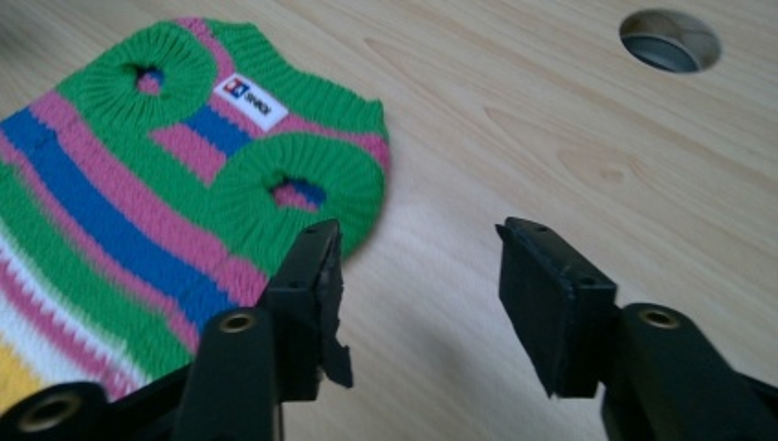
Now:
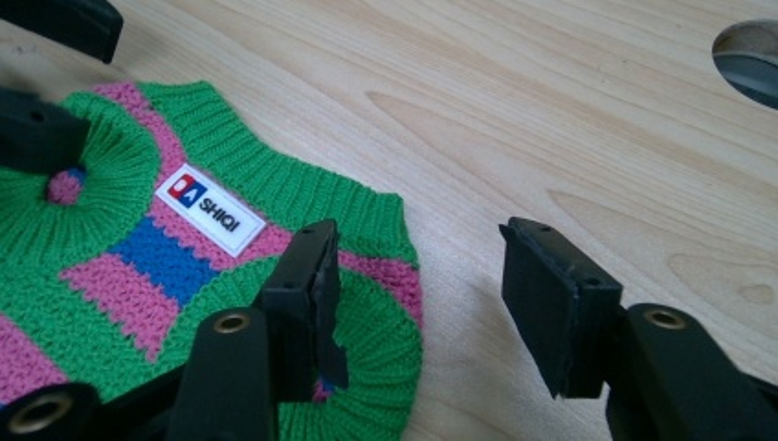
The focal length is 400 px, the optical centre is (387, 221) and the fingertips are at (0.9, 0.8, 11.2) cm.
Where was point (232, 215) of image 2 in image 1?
[266, 105]
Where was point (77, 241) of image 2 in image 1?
[159, 115]
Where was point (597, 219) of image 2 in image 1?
[516, 128]
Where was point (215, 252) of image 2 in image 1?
[253, 127]
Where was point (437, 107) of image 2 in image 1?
[414, 51]
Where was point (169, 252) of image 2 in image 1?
[222, 126]
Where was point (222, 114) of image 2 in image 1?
[262, 45]
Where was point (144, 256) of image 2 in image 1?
[204, 127]
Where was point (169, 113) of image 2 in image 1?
[225, 40]
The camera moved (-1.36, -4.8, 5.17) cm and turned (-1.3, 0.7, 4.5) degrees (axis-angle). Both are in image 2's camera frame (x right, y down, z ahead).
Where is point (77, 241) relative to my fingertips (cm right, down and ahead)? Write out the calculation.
In image 1: (159, 115)
Lens distortion: small
Without the rotation = (159, 115) rotated by (1.3, -0.7, -4.5) degrees = (143, 123)
Disparity in y = 123 - 241 = -118 px
Pixels from centre = 123 - 221 = -98 px
Depth = (focal length * move down - pixels from centre * move ahead) / disparity = (400 * (-4.8) - (-98) * 5.17) / (-118) = (-1920 - (-506.66)) / (-118) = -1413.34 / (-118) = 12.0 cm
Right of the camera = (x - centre x) * depth / focal length = (77 - 387) * 12.0 / 400 = -9.3 cm
Down from the camera = (y - centre y) * depth / focal length = (241 - 221) * 12.0 / 400 = 0.6 cm
From the fingertips = (right, down, depth) - fingertips = (-9.3, 0.6, 12.0) - (0.9, 0.8, 11.2) = (-10.2, -0.2, 0.8) cm
Would the fingertips close on that exact spot? no
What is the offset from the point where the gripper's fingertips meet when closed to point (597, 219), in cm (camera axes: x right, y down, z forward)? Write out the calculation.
In image 1: (516, 128)
Lens distortion: small
Without the rotation = (516, 128) rotated by (1.3, -0.7, -4.5) degrees = (503, 109)
Disparity in y = 109 - 219 = -110 px
Pixels from centre = 109 - 221 = -112 px
Depth = (focal length * move down - pixels from centre * move ahead) / disparity = (400 * (-4.8) - (-112) * 5.17) / (-110) = (-1920 - (-579.04)) / (-110) = -1340.96 / (-110) = 12.2 cm
Right of the camera = (x - centre x) * depth / focal length = (597 - 387) * 12.2 / 400 = 6.4 cm
Down from the camera = (y - centre y) * depth / focal length = (219 - 221) * 12.2 / 400 = -0.1 cm
From the fingertips = (right, down, depth) - fingertips = (6.4, -0.1, 12.2) - (0.9, 0.8, 11.2) = (5.5, -0.9, 1.0) cm
Would the fingertips close on that exact spot? no
